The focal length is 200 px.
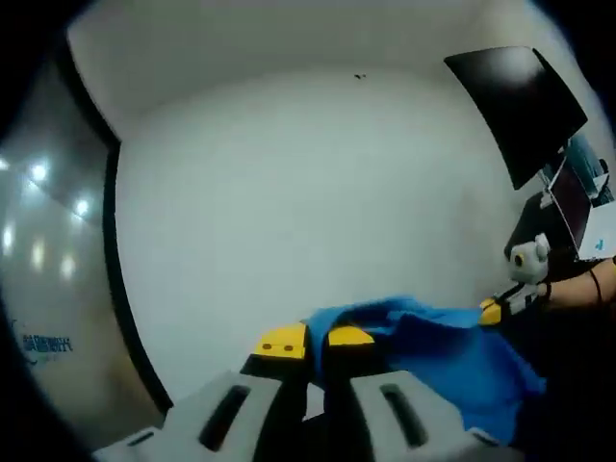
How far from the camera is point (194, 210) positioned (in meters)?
0.679

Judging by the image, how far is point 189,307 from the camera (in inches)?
22.37

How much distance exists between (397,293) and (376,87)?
1.372 metres

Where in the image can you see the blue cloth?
(434,351)

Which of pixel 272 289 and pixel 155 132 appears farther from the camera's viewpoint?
pixel 155 132

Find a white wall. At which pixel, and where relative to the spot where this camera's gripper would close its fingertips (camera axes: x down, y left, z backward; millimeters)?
[308, 192], offset (-197, 10, -654)

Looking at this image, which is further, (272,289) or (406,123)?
(406,123)

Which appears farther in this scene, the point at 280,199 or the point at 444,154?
the point at 444,154

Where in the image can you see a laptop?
(577, 207)

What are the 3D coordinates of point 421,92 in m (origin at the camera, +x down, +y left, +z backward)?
(-1.209, -0.957, -1.284)

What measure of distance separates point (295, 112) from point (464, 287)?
1.232 m

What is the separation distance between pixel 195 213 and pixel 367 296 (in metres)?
0.704

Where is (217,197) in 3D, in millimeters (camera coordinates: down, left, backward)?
(-127, 360, -710)

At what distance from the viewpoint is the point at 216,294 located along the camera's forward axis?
1.978 feet

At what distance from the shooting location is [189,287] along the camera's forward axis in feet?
1.935

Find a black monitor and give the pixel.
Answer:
(514, 107)

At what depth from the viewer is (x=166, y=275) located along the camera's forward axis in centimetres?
58.3

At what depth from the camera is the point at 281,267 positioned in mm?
671

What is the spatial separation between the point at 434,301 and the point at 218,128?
1262 mm

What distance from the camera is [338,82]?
1095mm

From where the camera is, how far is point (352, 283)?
69.3cm
